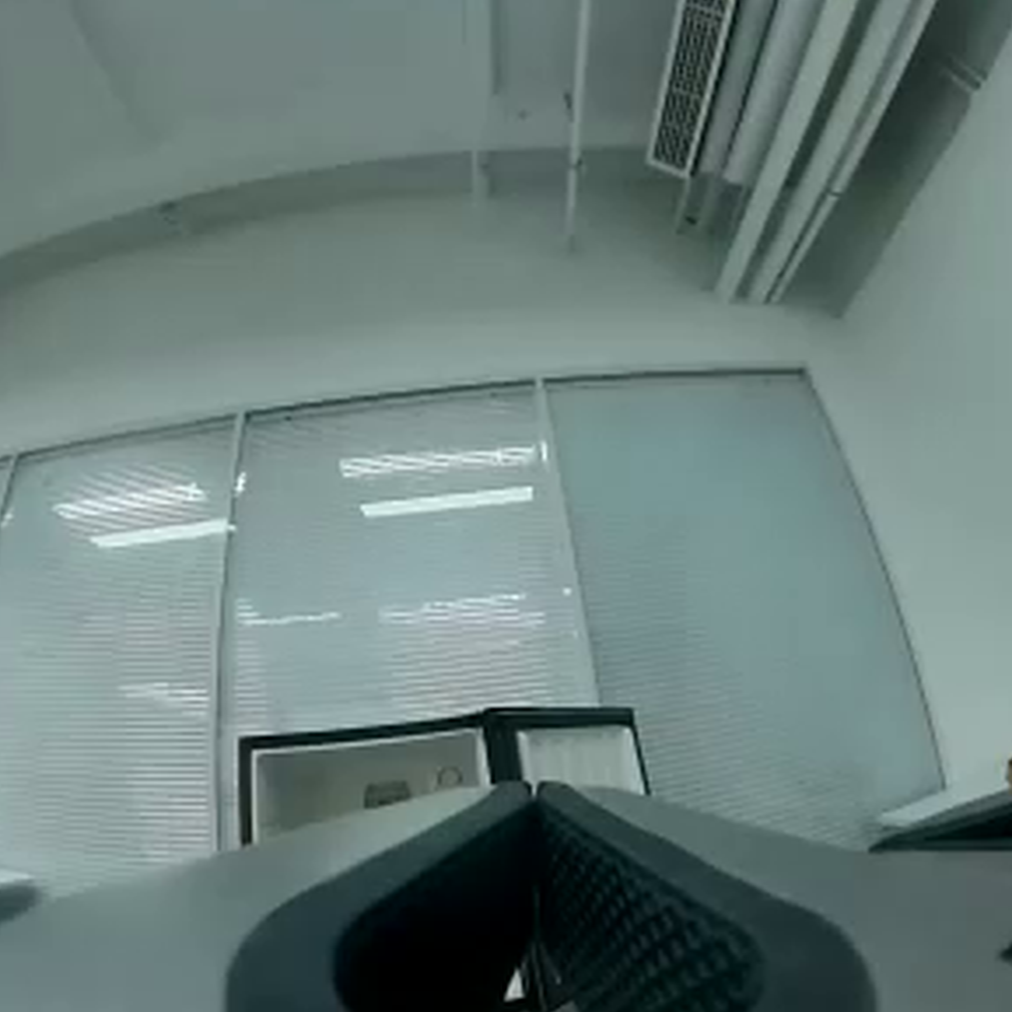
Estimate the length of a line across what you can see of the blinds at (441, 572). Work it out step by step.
Physical size ≈ 111.0 cm
Edge pixels: (225, 606), (571, 552)
Size in the image = sqrt((571 - 225)^2 + (606 - 552)^2) = 350 px
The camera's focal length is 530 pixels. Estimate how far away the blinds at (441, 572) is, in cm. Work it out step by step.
Distance = focal length * physical size / size in the image = 530 * 111.0 / 350 = 168.1 cm
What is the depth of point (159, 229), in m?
2.15
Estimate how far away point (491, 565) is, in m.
1.60
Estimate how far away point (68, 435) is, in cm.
173.2
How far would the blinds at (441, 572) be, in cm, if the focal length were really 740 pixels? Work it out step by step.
Distance = focal length * physical size / size in the image = 740 * 111.0 / 350 = 234.7 cm
